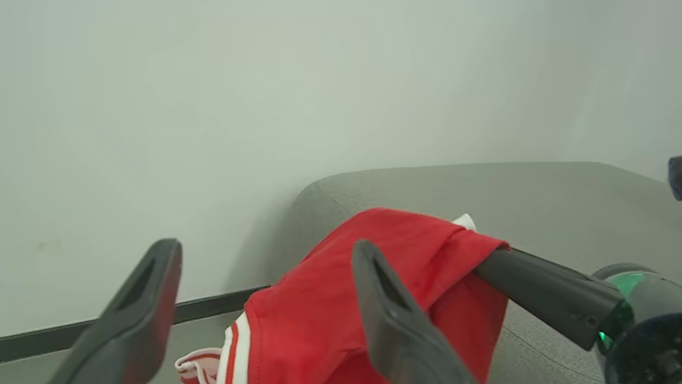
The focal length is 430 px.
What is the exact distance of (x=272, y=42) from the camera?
0.648 m

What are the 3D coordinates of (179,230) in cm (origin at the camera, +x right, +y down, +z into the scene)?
(-26.5, 6.3, 67.3)

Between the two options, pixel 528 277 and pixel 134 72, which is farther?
pixel 134 72

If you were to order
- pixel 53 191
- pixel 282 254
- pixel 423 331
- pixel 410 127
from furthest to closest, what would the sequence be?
pixel 410 127, pixel 282 254, pixel 53 191, pixel 423 331

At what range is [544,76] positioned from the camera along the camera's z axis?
1.121 metres

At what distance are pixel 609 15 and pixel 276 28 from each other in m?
0.919

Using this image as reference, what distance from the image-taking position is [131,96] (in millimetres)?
549

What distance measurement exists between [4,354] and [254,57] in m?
0.599

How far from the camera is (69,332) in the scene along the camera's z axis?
610 millimetres

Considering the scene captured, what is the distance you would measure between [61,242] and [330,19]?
529 mm

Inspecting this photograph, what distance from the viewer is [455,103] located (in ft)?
3.152

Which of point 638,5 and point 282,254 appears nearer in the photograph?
point 282,254

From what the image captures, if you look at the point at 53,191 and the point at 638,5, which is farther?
the point at 638,5

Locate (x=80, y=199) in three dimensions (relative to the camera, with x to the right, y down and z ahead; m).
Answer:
(-0.367, 0.007, 0.554)

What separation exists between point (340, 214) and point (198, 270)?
0.287 meters

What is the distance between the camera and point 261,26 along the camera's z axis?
627 mm

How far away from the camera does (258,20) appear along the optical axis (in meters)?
0.621

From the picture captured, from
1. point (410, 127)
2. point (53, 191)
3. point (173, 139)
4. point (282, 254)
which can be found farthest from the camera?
point (410, 127)

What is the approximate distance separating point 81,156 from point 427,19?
24.40 inches

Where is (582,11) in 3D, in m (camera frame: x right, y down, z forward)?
(0.537, -0.403, 1.094)

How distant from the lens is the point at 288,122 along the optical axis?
2.366ft

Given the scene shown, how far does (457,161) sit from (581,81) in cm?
43.7

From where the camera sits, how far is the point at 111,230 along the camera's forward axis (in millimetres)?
601
